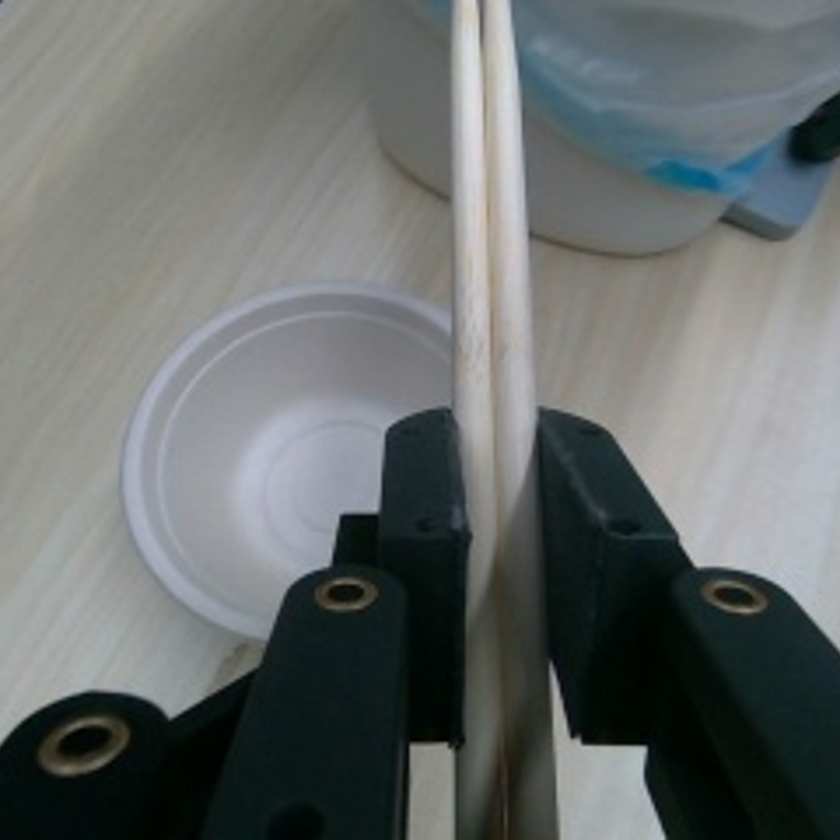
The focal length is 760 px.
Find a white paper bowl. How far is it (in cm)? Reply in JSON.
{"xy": [281, 390], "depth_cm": 30.0}
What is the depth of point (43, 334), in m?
0.336
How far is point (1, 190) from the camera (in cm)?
37.5
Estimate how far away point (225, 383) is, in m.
0.285
